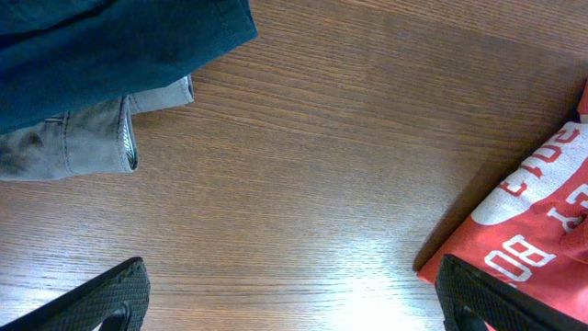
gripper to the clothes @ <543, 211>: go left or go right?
Right.

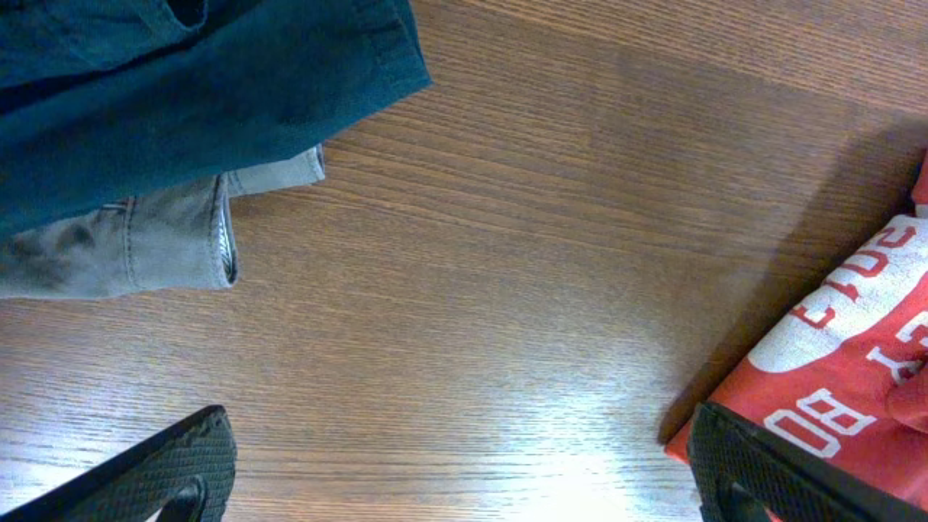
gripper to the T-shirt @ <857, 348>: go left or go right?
Right.

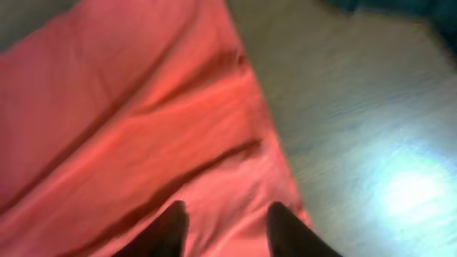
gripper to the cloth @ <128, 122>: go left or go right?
Left.

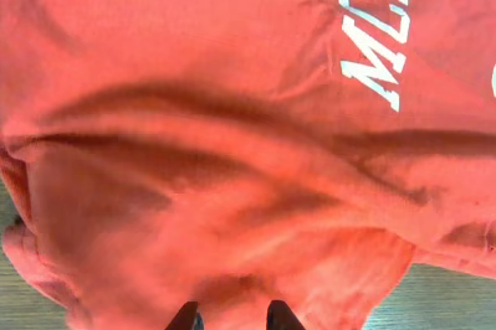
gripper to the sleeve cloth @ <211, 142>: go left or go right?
Left.

